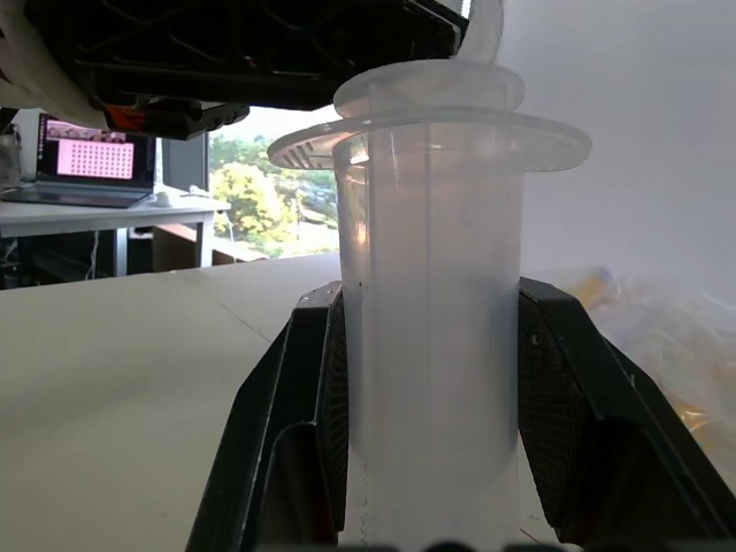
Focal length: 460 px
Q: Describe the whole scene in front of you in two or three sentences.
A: Two black gripper fingers are on either side of a translucent plastic syringe-like cylinder with a wide flange near its top, above a pale tabletop. In the background on the left, an open laptop with a pink display sits on a white desk beside a window with sunlit greenery outside. On the right there is a pale wall and what looks like crumpled clear plastic.
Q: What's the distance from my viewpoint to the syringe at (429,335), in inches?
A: 3.1 inches
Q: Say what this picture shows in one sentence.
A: A translucent, syringe-like plastic cylinder stands between the black fingers of a gripper, with a pale table, a laptop and a window behind it.
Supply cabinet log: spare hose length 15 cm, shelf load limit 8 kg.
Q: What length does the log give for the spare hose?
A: The log gives the spare hose length as 15 cm.
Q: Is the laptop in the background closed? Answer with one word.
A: No
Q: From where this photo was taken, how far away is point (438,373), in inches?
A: 3.1 inches
